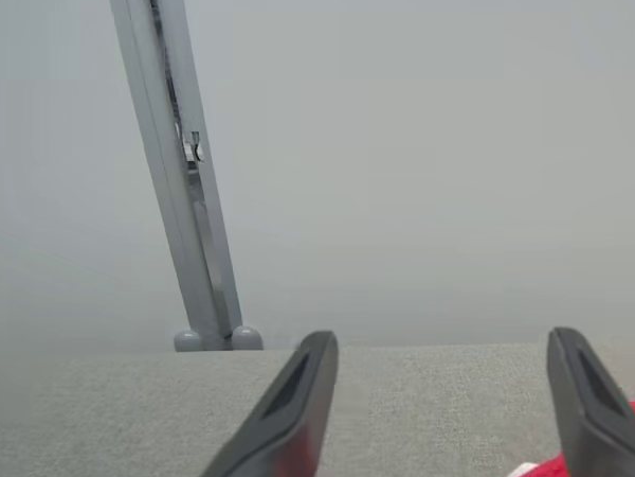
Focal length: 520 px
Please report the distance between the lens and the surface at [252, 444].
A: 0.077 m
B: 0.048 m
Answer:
A: 0.077 m
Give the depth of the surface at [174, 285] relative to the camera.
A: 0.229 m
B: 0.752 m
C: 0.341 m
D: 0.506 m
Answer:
B: 0.752 m
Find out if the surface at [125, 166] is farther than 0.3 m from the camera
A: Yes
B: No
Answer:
A: Yes
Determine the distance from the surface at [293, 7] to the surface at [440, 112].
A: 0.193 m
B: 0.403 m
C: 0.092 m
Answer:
A: 0.193 m
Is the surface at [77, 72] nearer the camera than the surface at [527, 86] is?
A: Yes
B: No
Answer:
B: No
